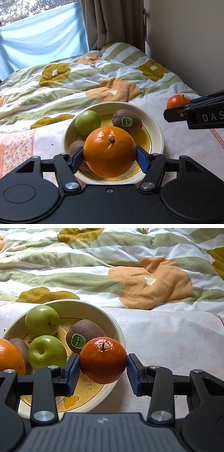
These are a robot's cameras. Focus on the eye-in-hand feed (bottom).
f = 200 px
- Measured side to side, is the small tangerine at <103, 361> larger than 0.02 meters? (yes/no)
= yes
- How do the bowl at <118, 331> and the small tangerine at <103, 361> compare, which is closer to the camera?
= small tangerine
